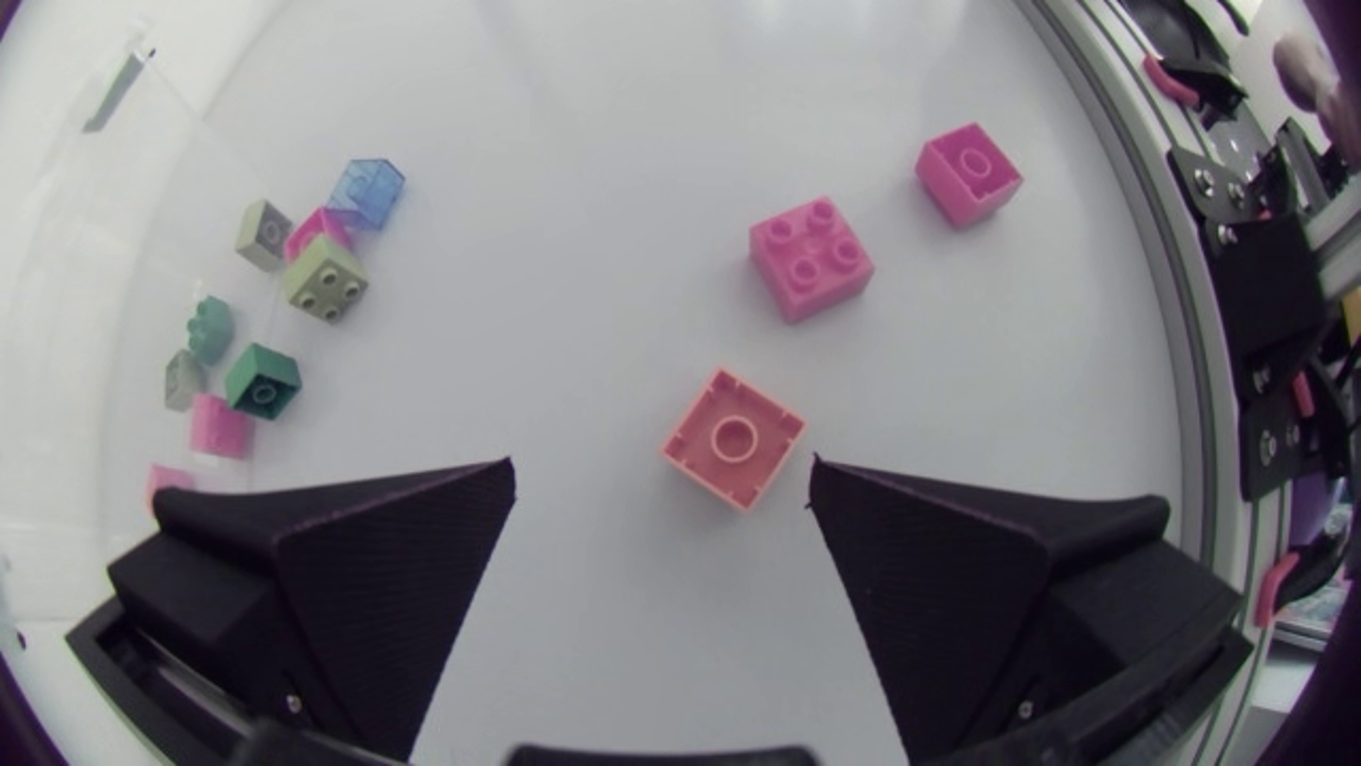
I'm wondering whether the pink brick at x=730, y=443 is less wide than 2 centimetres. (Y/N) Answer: N.
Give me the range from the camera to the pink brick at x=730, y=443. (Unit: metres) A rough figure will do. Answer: It's roughly 0.13 metres from the lens.
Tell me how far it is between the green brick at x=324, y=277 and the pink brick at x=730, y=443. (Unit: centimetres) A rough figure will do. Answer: roughly 18 centimetres
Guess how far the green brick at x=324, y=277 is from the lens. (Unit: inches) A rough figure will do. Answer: It's roughly 7 inches from the lens.
